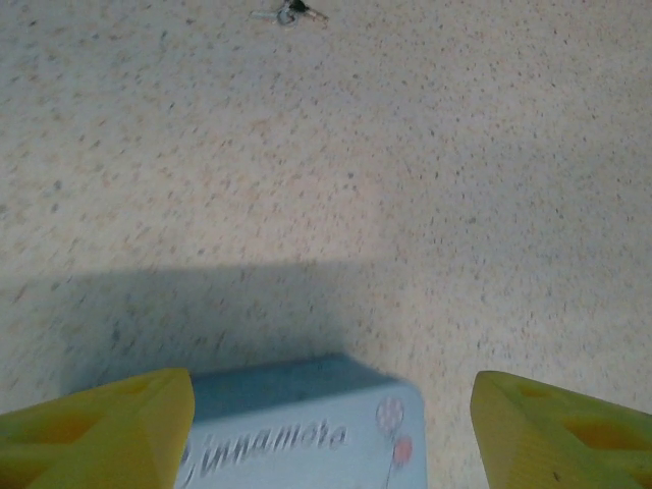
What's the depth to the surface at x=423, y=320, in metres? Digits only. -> 0.288
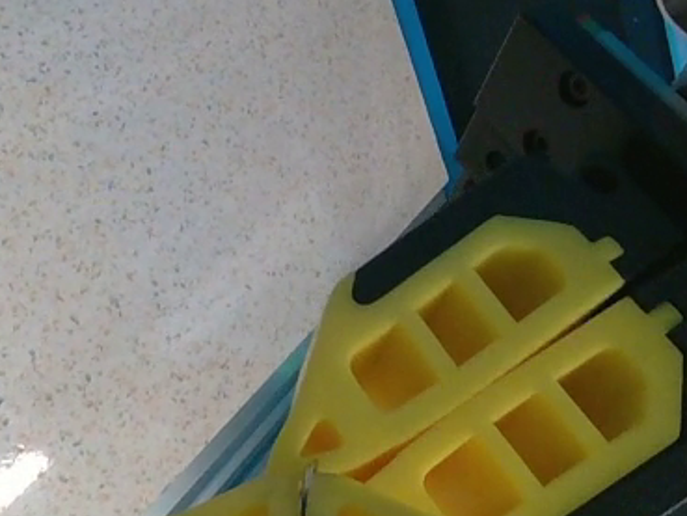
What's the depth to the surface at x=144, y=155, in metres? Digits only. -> 0.397
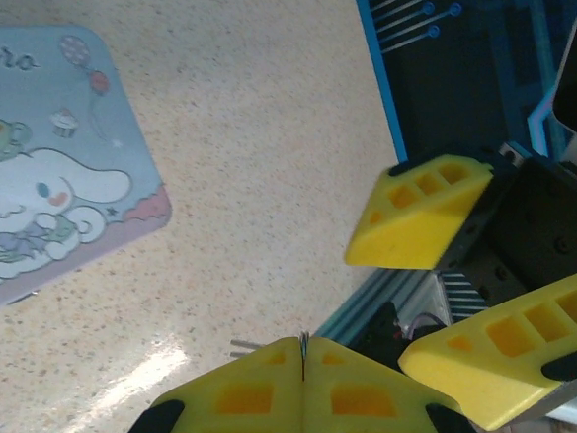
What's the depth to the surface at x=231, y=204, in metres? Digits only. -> 0.392
